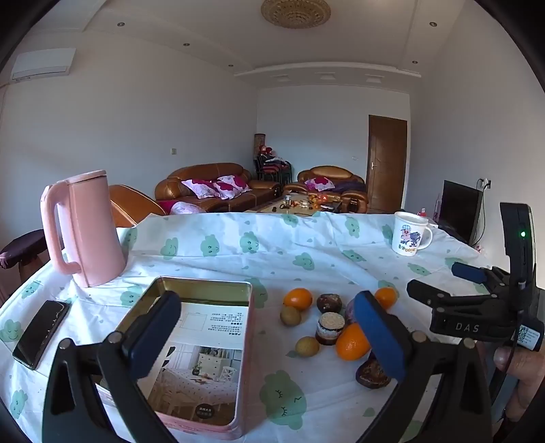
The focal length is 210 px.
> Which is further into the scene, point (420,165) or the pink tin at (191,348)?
point (420,165)
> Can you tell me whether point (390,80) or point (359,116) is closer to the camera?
point (390,80)
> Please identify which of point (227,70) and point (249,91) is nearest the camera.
point (227,70)
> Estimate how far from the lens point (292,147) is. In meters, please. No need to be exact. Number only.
4.4
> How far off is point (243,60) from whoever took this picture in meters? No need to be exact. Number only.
2.8
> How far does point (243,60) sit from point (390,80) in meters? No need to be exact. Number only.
2.8
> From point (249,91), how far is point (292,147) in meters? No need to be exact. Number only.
1.7
